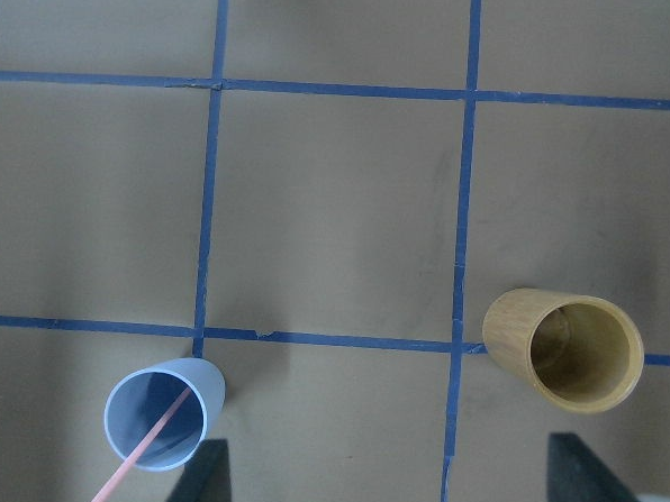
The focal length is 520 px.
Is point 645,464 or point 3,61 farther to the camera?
point 3,61

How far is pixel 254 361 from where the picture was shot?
496 mm

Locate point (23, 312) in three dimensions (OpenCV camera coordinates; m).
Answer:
(-0.302, 0.060, 0.510)

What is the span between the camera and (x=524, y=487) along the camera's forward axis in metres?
0.48

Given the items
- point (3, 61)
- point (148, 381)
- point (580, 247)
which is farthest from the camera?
point (3, 61)

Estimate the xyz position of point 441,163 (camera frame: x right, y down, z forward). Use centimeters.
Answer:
(10.0, -8.2, 49.0)

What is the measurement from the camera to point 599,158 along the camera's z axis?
18.98 inches

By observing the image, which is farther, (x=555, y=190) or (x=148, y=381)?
(x=555, y=190)

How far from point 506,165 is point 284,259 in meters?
0.23

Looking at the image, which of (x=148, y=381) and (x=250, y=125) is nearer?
(x=148, y=381)

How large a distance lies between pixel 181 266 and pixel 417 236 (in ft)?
0.74

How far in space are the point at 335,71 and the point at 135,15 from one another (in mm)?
201

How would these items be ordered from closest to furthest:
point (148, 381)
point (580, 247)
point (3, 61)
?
1. point (148, 381)
2. point (580, 247)
3. point (3, 61)

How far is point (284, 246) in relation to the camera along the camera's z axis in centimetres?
49.7

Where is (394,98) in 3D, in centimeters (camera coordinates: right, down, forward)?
(5.6, -14.4, 49.4)

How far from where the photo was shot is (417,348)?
0.49 meters

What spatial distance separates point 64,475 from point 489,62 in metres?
0.57

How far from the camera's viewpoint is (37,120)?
513 mm

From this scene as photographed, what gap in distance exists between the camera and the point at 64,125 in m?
0.51

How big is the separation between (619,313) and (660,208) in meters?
0.18

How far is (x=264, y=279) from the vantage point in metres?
0.50

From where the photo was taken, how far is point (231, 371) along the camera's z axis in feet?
1.63

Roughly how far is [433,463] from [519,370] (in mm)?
154
